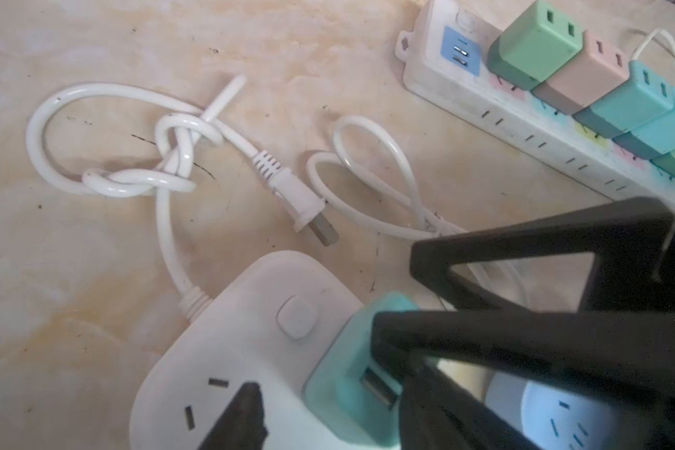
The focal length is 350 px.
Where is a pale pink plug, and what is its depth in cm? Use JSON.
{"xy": [597, 70], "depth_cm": 24.0}
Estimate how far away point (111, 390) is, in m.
0.144
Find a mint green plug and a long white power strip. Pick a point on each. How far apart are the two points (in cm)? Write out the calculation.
Mint green plug: pixel (542, 37), depth ≈ 23.0 cm
Long white power strip: pixel (449, 40), depth ≈ 25.9 cm
Difference in the image plane ≈ 5.3 cm
Depth difference = 25.9 − 23.0 = 2.9 cm
Straight-line distance = √(difference in the image plane² + depth difference²) = √(5.3² + 2.9²) = 6.0 cm
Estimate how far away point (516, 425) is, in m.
0.172
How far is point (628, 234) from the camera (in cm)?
10.4
